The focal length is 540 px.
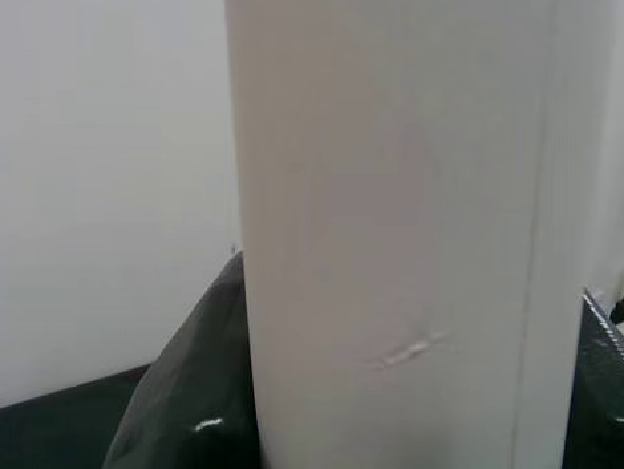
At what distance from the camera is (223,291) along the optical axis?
0.237 ft

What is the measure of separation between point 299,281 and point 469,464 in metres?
0.027

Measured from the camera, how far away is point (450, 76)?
5.6 cm

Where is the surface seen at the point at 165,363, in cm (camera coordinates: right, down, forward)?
(-1.7, 1.5, 6.5)

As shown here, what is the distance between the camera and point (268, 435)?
0.199 feet

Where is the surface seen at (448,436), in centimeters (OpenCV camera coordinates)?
(1.4, 2.1, 5.6)

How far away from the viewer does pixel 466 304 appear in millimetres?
54

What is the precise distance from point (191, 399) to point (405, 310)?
25 mm

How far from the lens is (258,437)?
6.1cm

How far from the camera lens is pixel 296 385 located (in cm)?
5.8

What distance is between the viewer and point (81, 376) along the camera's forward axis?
21.37 inches

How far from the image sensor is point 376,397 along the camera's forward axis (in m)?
0.056

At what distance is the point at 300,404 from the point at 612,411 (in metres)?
0.033

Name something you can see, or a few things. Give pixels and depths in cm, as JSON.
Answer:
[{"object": "white leg", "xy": [392, 250], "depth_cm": 5.4}]
